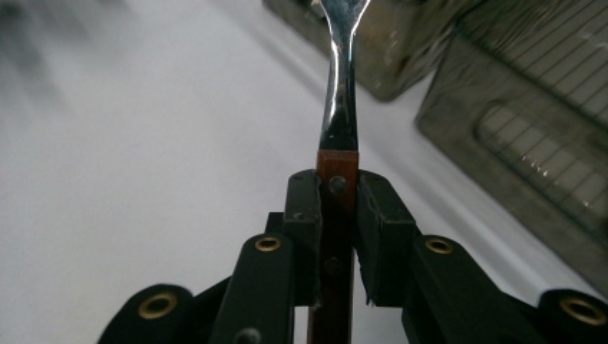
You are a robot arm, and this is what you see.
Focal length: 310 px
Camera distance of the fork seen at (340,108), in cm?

8.7 cm

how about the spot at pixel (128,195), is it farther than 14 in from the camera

no

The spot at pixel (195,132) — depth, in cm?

21.5 cm

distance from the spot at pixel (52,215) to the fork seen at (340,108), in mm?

206 mm

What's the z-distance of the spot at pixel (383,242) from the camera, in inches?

2.8 in

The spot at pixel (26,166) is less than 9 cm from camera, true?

no

